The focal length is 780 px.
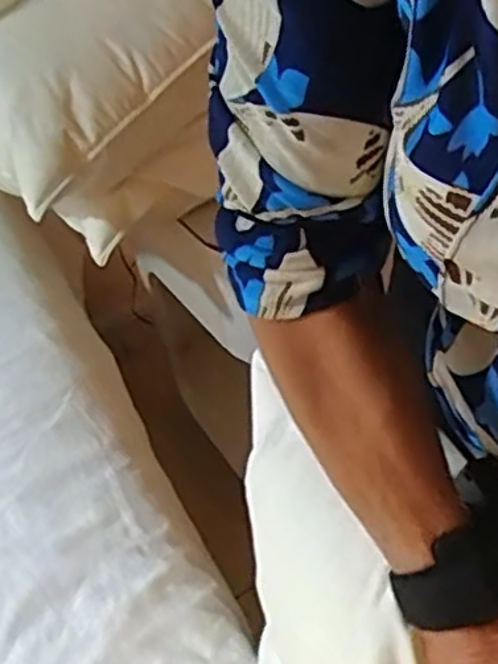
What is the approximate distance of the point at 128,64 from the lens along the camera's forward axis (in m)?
0.796

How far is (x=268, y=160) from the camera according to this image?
1.009 feet

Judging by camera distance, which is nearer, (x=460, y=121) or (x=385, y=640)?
(x=460, y=121)

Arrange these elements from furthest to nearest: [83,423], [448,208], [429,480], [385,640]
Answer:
1. [83,423]
2. [385,640]
3. [429,480]
4. [448,208]

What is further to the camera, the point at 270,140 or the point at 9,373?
the point at 9,373

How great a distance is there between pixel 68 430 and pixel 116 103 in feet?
1.083

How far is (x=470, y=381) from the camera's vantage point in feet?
1.278

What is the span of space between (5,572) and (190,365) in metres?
0.810

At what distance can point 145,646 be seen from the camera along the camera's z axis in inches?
22.30

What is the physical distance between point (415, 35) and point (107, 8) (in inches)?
26.87

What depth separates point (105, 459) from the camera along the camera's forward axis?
0.707 m

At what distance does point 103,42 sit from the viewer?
0.809m

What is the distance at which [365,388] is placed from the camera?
34.3 centimetres

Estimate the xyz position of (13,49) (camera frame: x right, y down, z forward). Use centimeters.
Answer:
(-26.2, -31.4, 83.4)

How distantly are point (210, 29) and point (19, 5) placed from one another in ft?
0.757

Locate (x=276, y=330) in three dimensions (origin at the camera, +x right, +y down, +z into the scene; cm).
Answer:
(1.2, -0.1, 34.9)

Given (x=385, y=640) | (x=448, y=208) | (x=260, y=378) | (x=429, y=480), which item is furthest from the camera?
(x=260, y=378)

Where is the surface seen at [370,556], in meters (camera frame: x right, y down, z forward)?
(0.060, 0.110, 0.405)

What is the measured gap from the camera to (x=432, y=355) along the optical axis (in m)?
0.418

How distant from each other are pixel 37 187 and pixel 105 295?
2.342 feet

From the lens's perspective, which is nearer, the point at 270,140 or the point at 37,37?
the point at 270,140

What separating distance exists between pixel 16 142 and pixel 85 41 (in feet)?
0.490

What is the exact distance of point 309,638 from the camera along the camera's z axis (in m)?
0.422
